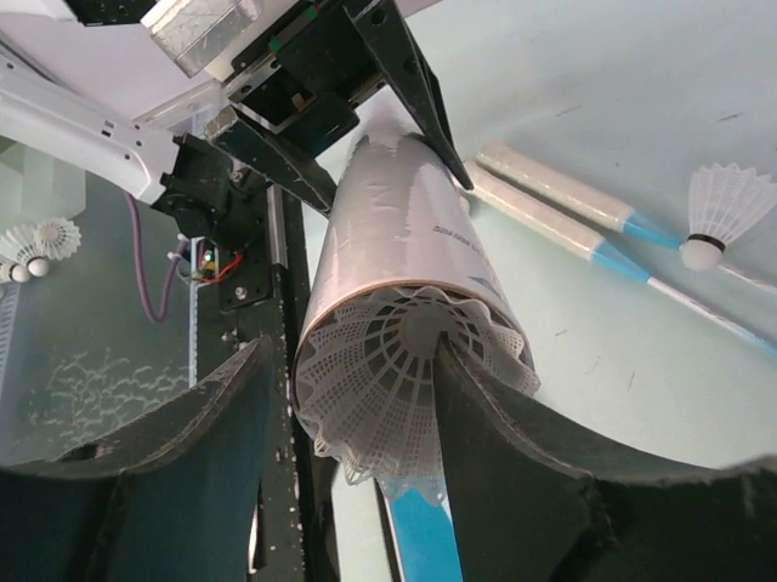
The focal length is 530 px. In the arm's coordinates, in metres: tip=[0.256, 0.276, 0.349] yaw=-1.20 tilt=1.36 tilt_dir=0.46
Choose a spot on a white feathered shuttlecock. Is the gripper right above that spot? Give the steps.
White feathered shuttlecock: at (733, 194)
Going straight down, the gripper lands at: (352, 350)
Gap right in the image ≈ 0.193 m
Gap up in the image ≈ 0.185 m
Image right, in the arm's axes = (cos(yaw), sin(yaw)) = (cos(-1.20), sin(-1.20)) = (0.362, -0.932)
Image up, in the arm's axes = (-sin(yaw), cos(yaw)) = (0.932, 0.362)
Move = gap right × image right + gap up × image up = 0.193 × (0.362, -0.932) + 0.185 × (0.932, 0.362) = (0.242, -0.113) m
Target = tip + move = (0.256, 0.276) + (0.242, -0.113) = (0.498, 0.163) m
Length of the move = √(0.242² + (-0.113)²) = 0.267 m
Lined up (within 0.02 m)? 0.267 ≥ 0.02, so no
